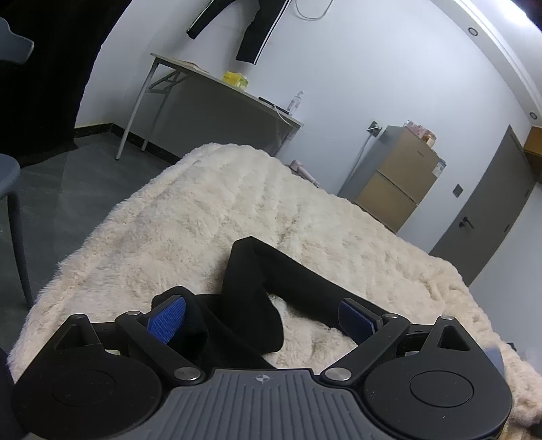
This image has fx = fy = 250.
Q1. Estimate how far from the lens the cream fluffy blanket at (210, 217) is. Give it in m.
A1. Depth: 0.39 m.

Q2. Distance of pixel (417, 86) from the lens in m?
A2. The depth is 1.29 m.

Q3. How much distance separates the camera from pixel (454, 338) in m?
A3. About 0.07 m.

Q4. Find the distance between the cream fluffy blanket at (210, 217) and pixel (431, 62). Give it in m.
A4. About 1.98 m apart.

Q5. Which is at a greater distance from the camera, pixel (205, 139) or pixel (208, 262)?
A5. Pixel (205, 139) is deeper.

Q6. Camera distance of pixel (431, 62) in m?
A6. About 1.17 m from the camera.

